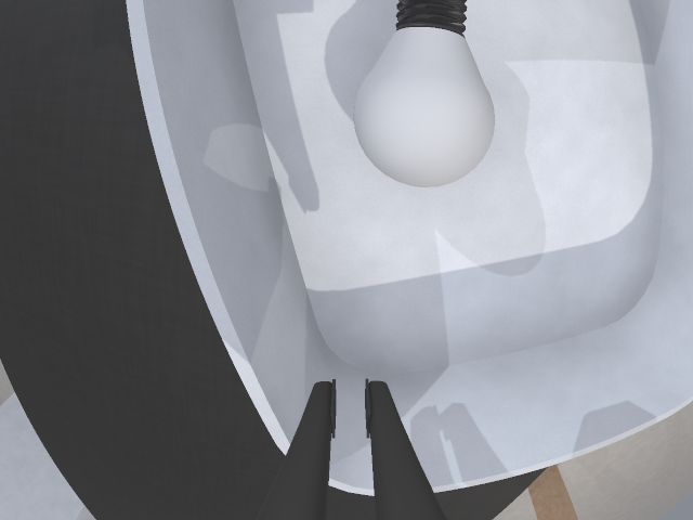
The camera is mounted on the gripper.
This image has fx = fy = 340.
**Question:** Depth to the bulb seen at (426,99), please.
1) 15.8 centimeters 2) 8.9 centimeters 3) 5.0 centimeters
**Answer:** 2) 8.9 centimeters

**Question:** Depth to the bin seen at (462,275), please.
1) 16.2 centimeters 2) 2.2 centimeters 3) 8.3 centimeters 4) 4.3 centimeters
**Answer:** 1) 16.2 centimeters

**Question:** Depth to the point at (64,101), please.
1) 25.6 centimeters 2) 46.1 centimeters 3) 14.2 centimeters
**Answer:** 3) 14.2 centimeters

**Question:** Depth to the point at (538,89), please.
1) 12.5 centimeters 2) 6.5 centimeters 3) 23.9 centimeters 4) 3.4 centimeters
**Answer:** 1) 12.5 centimeters

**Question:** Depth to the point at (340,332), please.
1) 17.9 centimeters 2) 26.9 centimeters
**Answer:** 1) 17.9 centimeters

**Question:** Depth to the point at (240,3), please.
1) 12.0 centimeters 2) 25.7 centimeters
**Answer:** 1) 12.0 centimeters

